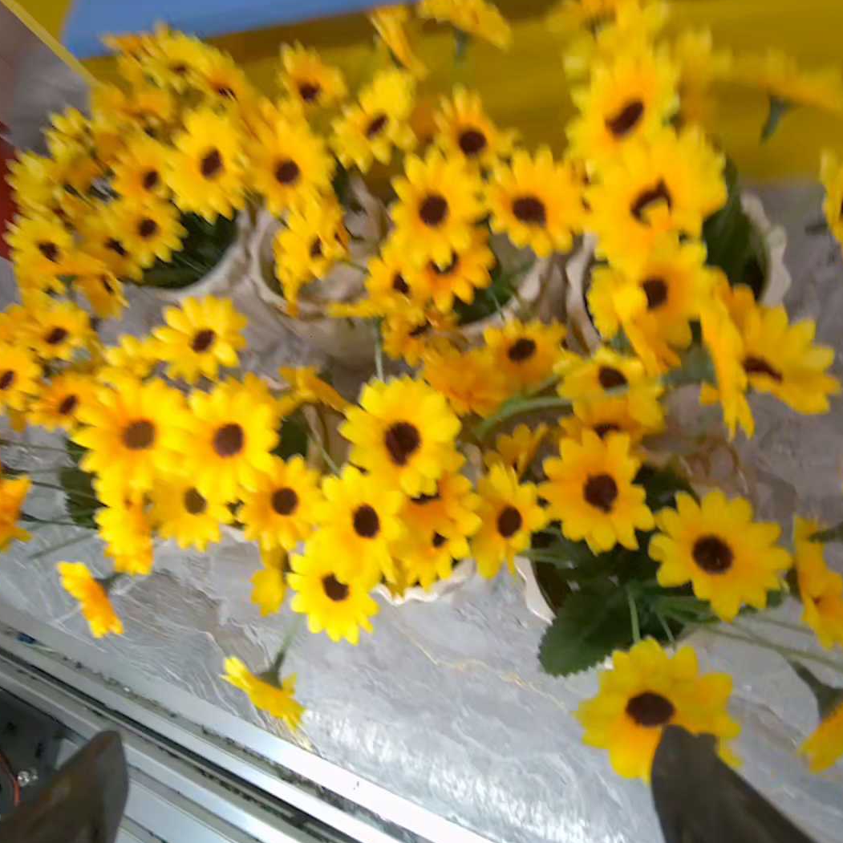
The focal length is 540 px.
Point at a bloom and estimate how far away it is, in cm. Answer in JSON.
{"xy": [715, 552], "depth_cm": 16.0}
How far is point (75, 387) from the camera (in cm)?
27.9
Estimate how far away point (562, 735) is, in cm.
28.4
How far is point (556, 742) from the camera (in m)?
0.284
